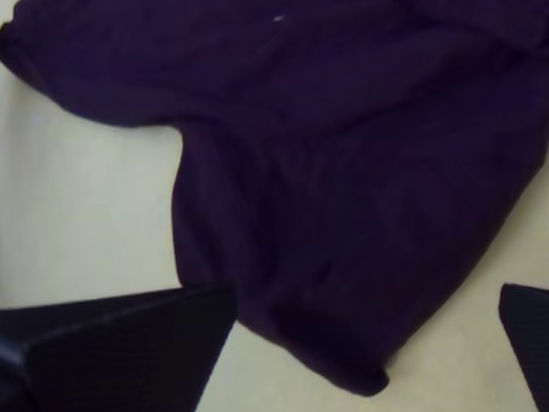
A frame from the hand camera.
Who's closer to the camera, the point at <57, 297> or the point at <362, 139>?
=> the point at <362, 139>
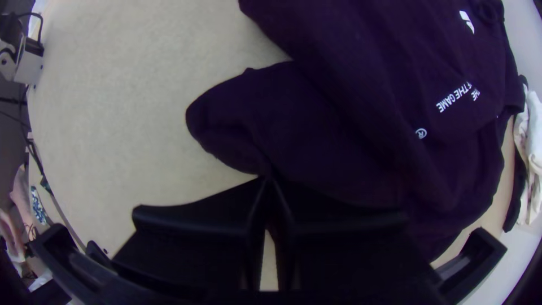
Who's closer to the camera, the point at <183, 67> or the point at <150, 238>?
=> the point at <150, 238>
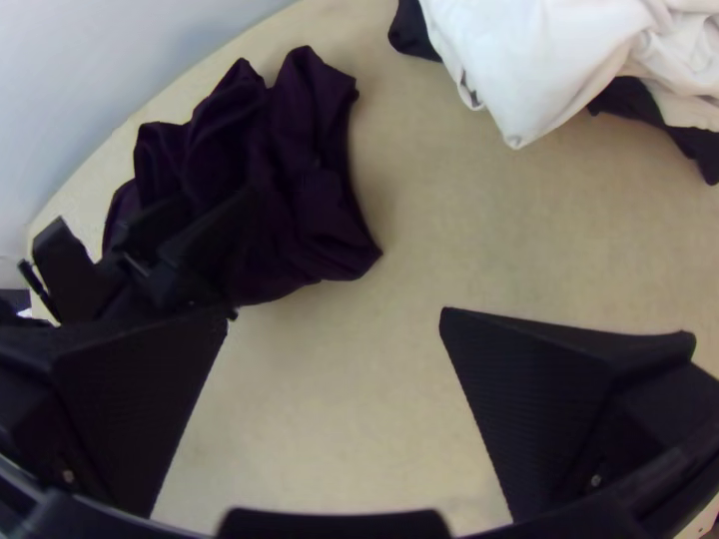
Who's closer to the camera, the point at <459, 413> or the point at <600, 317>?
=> the point at <600, 317>
